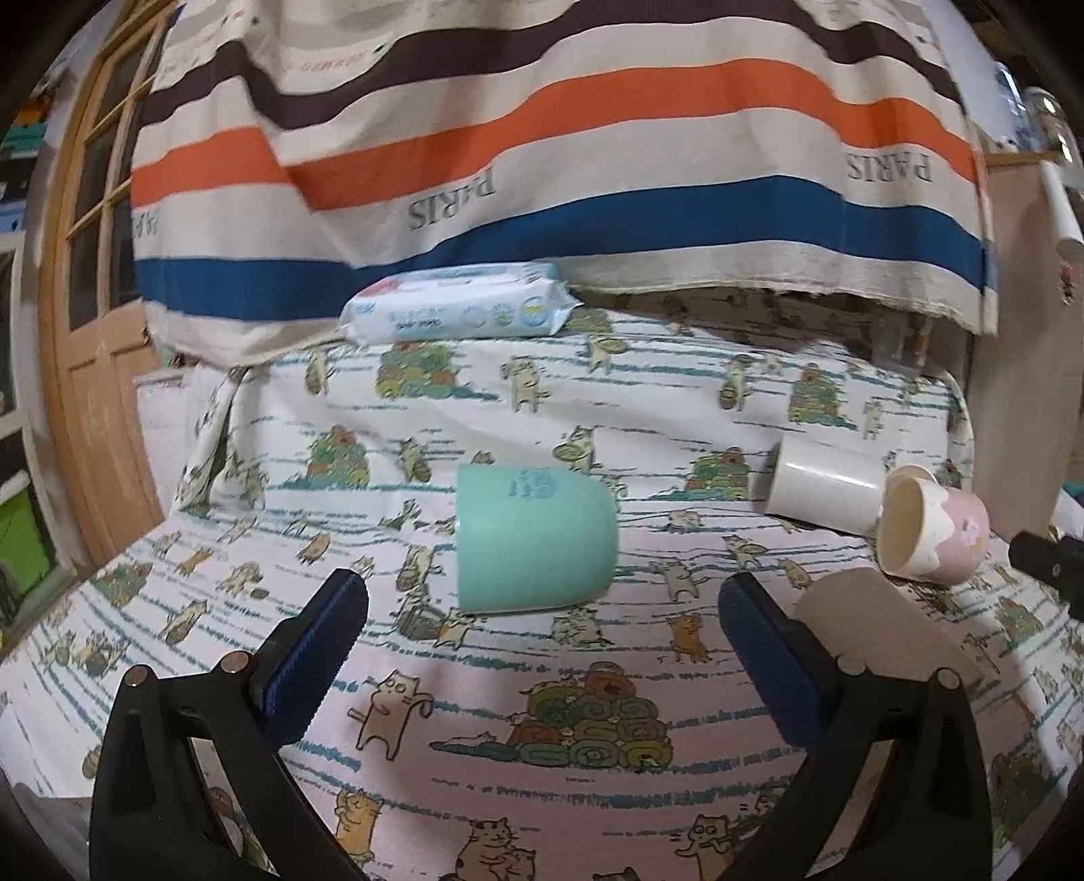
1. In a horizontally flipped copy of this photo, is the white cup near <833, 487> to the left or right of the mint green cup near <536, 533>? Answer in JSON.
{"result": "left"}
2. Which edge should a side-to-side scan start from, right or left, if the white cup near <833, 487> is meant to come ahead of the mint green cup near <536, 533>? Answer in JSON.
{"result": "right"}
